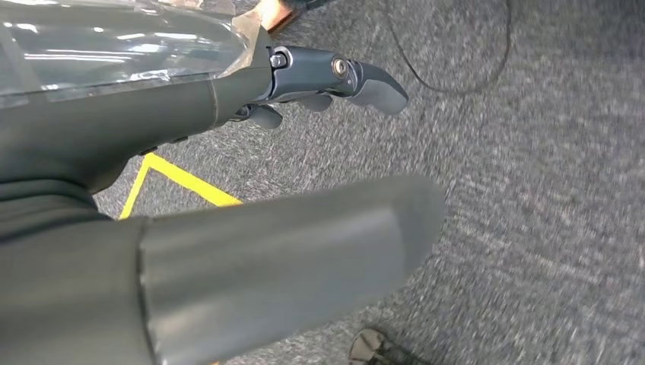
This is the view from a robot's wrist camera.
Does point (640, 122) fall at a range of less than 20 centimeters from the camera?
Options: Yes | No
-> No
